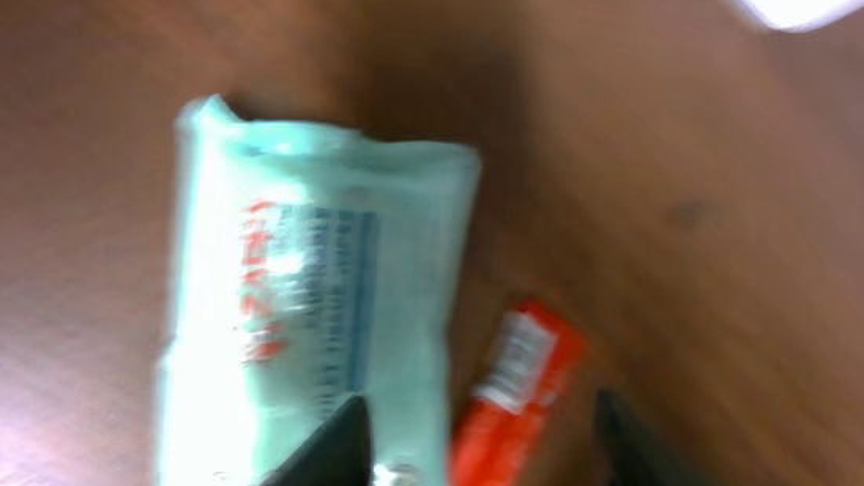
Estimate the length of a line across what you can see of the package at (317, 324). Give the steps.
Physical span ≈ 8.0 cm
Opposite edges: (170, 314), (442, 334)
Span in the image = sqrt((442 - 170)^2 + (334 - 314)^2) = 273 px
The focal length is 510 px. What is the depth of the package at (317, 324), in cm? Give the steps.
Depth = focal length * physical span / span in the image = 510 * 8.0 / 273 = 14.9 cm
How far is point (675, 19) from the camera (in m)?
0.26
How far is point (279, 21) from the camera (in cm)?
16.8
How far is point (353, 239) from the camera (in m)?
0.14
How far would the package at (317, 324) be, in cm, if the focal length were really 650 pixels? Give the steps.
Depth = focal length * physical span / span in the image = 650 * 8.0 / 273 = 19.0 cm
